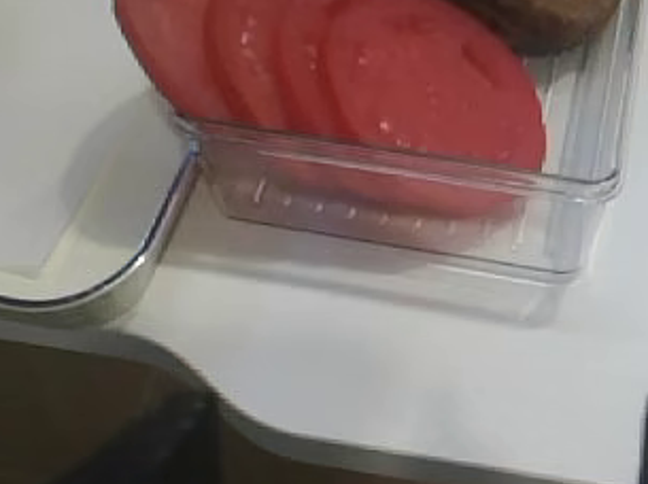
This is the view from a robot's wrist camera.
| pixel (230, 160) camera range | 12.1 inches |
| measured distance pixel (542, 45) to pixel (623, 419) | 5.5 inches |
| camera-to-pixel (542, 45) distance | 14.3 inches |
